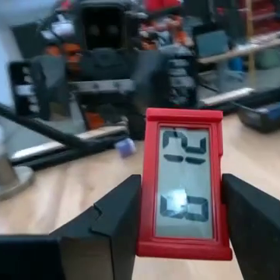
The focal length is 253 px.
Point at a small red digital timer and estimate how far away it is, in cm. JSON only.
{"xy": [186, 183], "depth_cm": 10.3}
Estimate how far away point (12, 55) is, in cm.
403.4
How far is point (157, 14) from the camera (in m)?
1.987
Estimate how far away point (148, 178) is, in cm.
10.3
